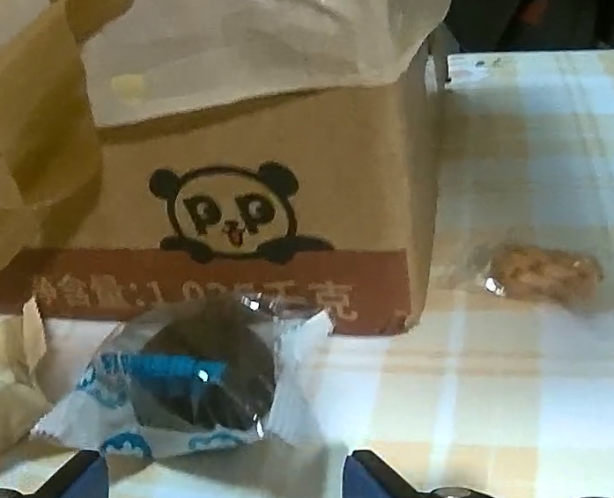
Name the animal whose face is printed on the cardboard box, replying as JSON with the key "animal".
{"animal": "panda"}
What's the distance from my viewpoint to the cardboard box located at column 274, row 215 in centimeters?
18.8 cm.
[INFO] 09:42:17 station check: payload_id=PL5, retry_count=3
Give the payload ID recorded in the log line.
PL5
Could you work out the distance between point column 197, row 13 and the cardboard box located at column 274, row 215 in centimeters?
6.2 cm.
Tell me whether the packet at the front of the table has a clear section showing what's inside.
Yes, the packet's clear wrapping shows a dark brown item inside.
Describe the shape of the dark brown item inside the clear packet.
It looks round.
